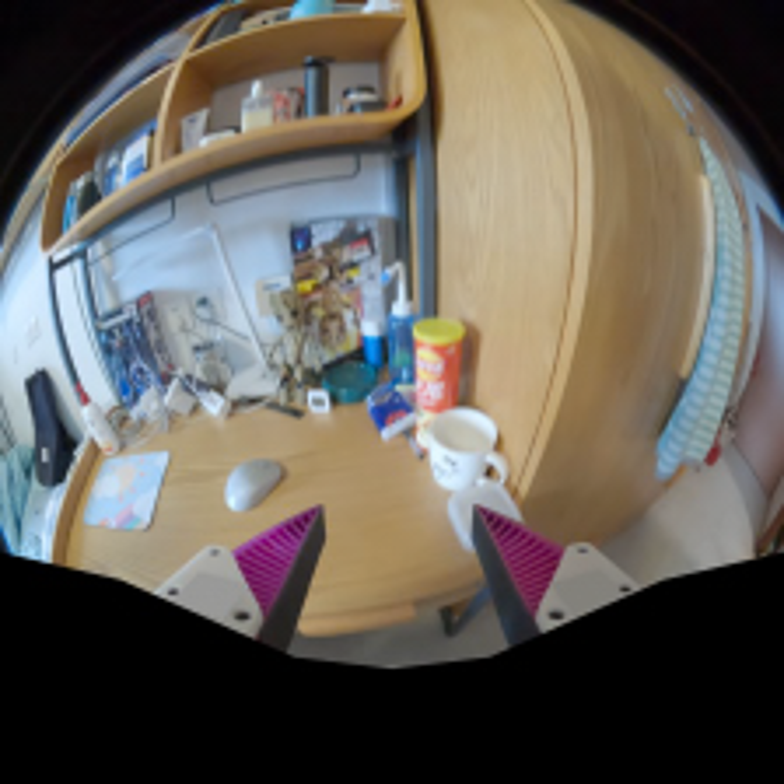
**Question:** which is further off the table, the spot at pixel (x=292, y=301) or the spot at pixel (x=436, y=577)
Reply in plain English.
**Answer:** It's the spot at pixel (x=292, y=301).

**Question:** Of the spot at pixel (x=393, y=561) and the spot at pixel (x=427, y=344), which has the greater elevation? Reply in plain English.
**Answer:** The spot at pixel (x=427, y=344) is higher.

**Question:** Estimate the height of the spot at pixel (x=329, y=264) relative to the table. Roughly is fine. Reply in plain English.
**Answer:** It's 26 cm up.

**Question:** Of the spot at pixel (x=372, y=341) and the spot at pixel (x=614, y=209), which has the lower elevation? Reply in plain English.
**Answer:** It's the spot at pixel (x=372, y=341).

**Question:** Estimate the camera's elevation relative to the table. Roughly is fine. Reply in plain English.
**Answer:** The camera is at 38 cm.

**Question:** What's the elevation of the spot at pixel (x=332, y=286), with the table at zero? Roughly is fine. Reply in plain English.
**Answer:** It's 21 cm up.

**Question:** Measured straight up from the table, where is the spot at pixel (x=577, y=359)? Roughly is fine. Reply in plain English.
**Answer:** It's 25 cm up.

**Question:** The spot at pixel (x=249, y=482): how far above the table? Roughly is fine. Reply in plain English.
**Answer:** It's 3 cm up.

